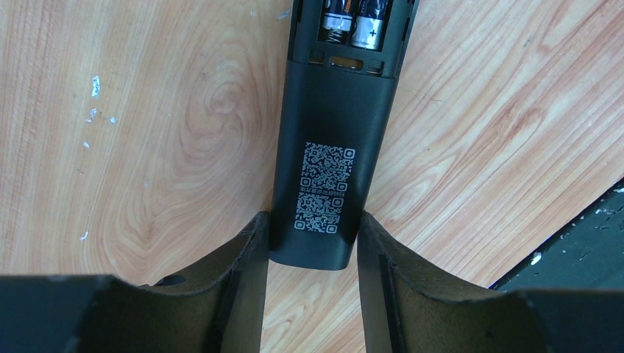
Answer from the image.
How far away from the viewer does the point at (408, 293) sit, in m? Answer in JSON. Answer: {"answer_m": 0.07}
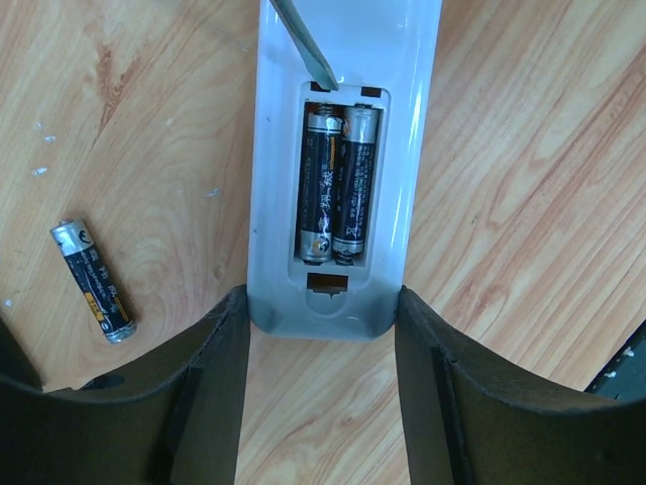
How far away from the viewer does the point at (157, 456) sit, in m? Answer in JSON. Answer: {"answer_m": 0.06}
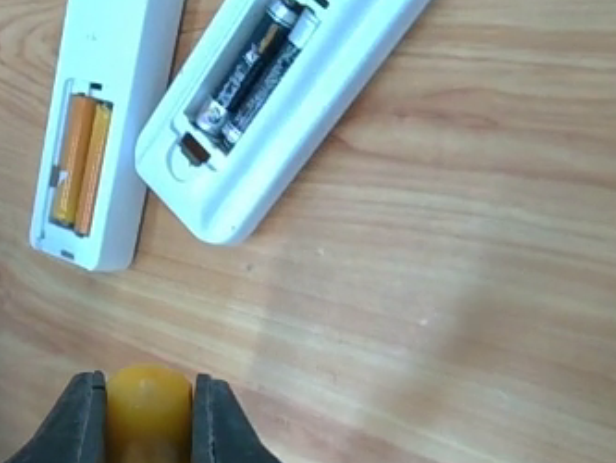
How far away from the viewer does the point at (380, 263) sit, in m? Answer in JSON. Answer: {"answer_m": 0.24}
